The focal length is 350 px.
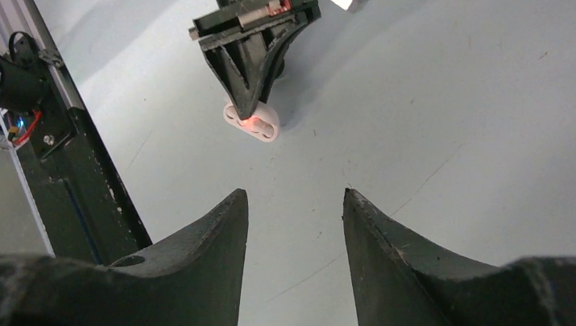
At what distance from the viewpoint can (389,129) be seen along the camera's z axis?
36.0cm

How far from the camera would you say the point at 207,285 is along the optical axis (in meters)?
0.080

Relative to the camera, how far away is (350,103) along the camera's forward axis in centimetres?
37.6

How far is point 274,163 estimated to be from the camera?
1.300 ft

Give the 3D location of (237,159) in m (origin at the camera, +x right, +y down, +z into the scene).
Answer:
(-0.060, -0.004, 0.412)

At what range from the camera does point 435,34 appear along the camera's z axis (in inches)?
14.02

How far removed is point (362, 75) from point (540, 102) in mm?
172

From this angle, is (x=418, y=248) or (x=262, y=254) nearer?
(x=418, y=248)

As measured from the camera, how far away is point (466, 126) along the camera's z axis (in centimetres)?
33.6

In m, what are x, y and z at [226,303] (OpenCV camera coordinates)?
(-0.018, 0.041, 0.103)

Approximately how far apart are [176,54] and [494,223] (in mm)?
419

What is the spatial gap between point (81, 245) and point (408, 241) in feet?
1.604

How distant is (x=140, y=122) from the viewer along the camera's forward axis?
0.463 metres

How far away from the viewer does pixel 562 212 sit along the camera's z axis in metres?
0.302

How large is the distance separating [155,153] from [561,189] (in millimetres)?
444

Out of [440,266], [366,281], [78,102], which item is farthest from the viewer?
[78,102]

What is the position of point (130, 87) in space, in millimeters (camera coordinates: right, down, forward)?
(-216, -104, 475)

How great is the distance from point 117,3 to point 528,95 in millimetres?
540

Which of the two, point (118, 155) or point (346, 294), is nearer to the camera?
point (346, 294)

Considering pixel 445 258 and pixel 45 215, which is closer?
pixel 445 258

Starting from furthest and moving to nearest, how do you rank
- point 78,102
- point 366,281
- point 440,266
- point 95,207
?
point 78,102, point 95,207, point 366,281, point 440,266

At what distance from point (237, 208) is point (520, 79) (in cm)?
33.3

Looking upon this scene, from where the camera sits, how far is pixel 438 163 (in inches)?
13.42
